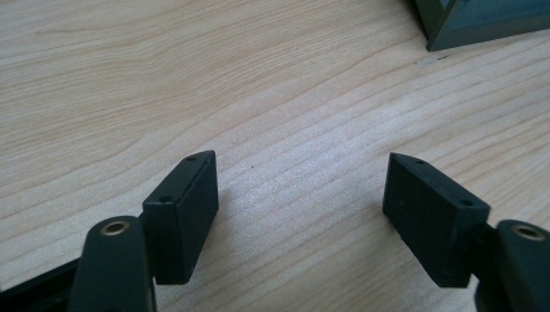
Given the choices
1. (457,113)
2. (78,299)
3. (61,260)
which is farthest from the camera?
(457,113)

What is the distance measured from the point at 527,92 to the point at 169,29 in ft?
0.628

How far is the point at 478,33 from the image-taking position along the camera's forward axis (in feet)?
0.492

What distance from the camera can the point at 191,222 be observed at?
0.071 meters

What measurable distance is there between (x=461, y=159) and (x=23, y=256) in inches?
6.94

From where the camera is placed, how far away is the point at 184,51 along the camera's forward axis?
0.499 ft

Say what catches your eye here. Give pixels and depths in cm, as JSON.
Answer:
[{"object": "basket", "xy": [479, 22], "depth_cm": 14.5}]

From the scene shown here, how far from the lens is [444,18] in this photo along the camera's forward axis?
0.139 m

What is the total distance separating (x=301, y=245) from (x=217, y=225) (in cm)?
3.3

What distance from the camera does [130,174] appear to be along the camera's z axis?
4.63 inches

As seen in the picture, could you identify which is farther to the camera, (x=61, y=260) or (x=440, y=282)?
(x=61, y=260)

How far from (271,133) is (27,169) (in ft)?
0.344

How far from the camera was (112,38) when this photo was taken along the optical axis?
15.6cm

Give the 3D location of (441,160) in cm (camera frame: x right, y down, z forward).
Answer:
(7.2, 0.2, 12.1)

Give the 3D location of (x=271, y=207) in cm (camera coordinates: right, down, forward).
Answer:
(-0.1, 2.0, 11.2)

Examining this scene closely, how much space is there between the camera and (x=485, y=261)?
61 mm

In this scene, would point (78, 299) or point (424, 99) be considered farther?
point (424, 99)

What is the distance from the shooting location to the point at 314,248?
105 millimetres
